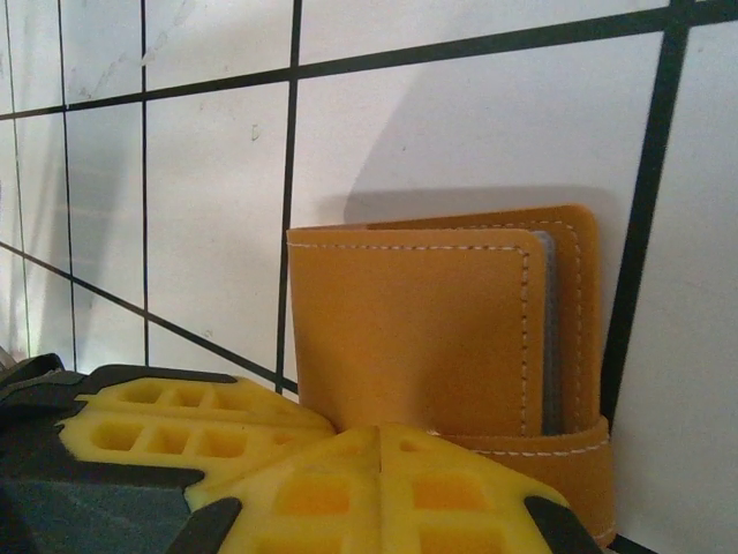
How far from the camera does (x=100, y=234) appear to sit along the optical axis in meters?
0.244

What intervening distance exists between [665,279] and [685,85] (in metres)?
0.034

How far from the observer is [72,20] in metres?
0.241

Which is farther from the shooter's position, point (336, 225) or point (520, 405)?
point (336, 225)

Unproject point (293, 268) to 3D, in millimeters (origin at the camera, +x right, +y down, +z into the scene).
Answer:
(-19, -4, 118)

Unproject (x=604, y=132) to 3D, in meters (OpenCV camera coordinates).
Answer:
(0.045, -0.029, 0.087)

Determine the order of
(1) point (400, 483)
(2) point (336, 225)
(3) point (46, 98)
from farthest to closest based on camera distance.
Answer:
(3) point (46, 98) → (2) point (336, 225) → (1) point (400, 483)

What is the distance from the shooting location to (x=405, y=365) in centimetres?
9.8

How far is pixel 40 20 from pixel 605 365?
0.349 m

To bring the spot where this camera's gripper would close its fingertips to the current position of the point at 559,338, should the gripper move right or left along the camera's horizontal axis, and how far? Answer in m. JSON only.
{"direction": "right", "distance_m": 0.034}

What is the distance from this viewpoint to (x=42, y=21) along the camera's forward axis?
26.9 centimetres

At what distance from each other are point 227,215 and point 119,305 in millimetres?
112

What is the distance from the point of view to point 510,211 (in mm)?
96

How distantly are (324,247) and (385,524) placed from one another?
0.066 metres

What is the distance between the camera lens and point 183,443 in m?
0.104

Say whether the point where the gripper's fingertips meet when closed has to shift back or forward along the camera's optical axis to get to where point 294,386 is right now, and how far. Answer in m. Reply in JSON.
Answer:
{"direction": "forward", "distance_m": 0.060}

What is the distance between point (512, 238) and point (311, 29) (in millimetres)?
94

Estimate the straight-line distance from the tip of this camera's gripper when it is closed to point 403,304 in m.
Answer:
0.030

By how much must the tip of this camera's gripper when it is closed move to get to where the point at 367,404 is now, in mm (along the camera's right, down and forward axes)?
(-2, -6, 14)

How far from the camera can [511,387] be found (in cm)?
8.5

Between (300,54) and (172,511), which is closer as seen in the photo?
(172,511)

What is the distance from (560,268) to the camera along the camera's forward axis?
0.085 metres

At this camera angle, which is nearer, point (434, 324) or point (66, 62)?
point (434, 324)

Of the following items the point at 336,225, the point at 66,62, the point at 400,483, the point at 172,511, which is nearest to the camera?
the point at 400,483

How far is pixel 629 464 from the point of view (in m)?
0.089

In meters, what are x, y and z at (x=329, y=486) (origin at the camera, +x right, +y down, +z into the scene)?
(-0.006, 0.032, 0.072)

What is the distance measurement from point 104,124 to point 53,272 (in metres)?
0.128
